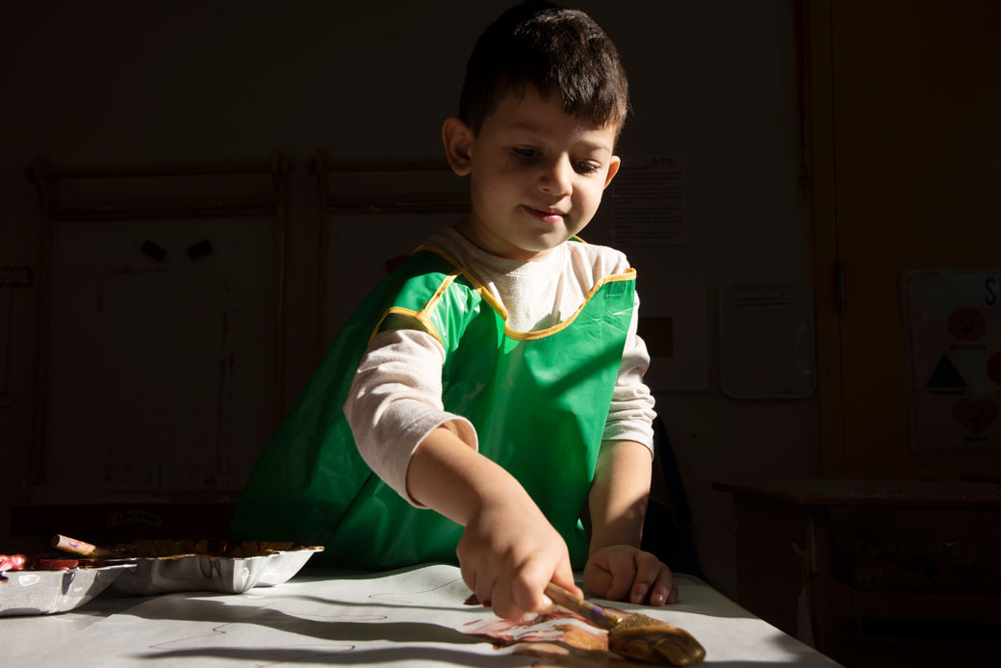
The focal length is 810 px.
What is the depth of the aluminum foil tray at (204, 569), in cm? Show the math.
Edge pixels: (112, 584), (308, 561)
Physical size across the line of sight ≈ 14.3 cm
Apparent size = √((308 − 112)² + (584 − 561)²) = 197 px
Distance = focal length × physical size ÷ apparent size = 810 × 14.3 ÷ 197 = 58.8 cm
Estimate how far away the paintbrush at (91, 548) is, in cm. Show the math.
Edge pixels: (54, 536), (132, 557)
Physical size across the line of sight ≈ 6.5 cm
Apparent size = √((132 − 54)² + (557 − 536)²) = 81 px
Distance = focal length × physical size ÷ apparent size = 810 × 6.5 ÷ 81 = 65.0 cm
